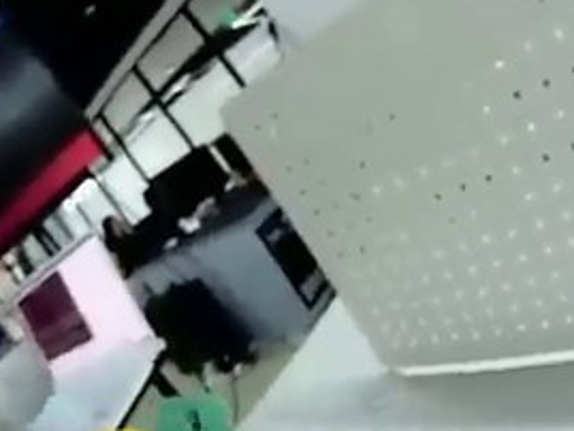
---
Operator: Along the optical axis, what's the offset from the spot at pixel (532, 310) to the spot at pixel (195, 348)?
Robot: about 2.31 m
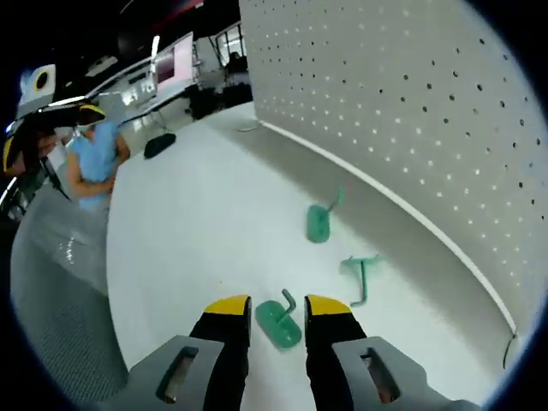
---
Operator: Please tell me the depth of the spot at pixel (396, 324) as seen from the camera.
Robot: about 0.11 m
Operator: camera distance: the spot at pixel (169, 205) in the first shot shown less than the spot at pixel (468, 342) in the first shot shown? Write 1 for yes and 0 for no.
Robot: 0
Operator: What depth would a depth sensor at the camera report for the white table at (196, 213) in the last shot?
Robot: about 0.22 m
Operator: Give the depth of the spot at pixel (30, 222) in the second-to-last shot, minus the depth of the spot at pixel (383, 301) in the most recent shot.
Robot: 0.52 m
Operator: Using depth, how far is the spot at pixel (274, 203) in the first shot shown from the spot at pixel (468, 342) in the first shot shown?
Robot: about 2.26 m
